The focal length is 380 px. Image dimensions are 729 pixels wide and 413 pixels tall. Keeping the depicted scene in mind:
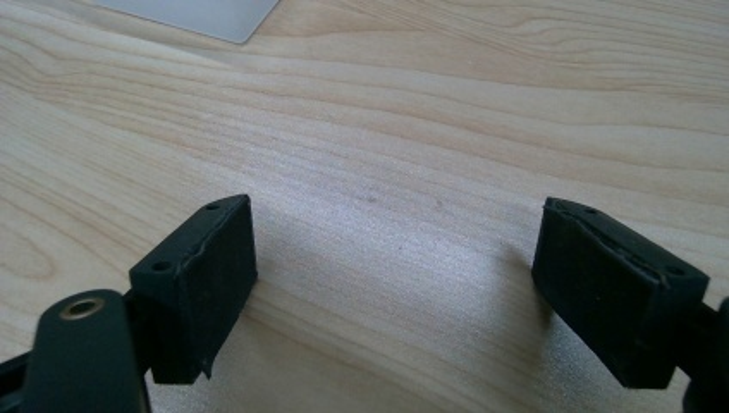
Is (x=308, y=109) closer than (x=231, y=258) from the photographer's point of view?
No

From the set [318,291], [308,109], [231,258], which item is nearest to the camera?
[231,258]

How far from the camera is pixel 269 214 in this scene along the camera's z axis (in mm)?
111

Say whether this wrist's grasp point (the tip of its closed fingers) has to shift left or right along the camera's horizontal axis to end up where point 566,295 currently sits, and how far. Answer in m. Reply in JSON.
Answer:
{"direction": "right", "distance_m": 0.034}

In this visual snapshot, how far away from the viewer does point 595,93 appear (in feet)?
0.439

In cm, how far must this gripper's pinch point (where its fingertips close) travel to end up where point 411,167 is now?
2.1

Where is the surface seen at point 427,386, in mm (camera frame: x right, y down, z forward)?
(15, 44, 90)

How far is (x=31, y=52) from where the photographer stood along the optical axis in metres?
0.141

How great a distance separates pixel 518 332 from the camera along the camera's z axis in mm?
96

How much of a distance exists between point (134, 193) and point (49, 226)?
0.98 inches

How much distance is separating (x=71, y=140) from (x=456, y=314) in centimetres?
13.4

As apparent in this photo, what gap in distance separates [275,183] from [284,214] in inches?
0.44

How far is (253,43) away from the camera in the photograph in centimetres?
14.4

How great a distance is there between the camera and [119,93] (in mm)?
132

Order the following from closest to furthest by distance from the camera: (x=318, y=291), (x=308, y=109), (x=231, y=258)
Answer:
1. (x=231, y=258)
2. (x=318, y=291)
3. (x=308, y=109)

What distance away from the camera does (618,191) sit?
115 millimetres

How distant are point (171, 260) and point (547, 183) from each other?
106 millimetres

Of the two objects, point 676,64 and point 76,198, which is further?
point 676,64

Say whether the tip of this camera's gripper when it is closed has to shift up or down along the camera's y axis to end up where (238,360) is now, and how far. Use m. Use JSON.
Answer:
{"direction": "down", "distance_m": 0.032}

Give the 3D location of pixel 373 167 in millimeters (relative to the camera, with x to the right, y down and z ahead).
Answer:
(3, -12, 119)

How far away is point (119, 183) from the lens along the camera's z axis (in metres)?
0.116

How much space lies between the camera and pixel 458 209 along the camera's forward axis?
11.2cm

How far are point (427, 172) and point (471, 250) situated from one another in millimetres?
28

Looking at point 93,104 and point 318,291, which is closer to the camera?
point 318,291

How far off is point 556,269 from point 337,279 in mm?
54

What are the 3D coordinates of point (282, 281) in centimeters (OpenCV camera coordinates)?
(-2.2, 2.0, 10.2)

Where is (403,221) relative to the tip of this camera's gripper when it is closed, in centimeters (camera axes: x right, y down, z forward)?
(0.3, -0.2, -0.2)
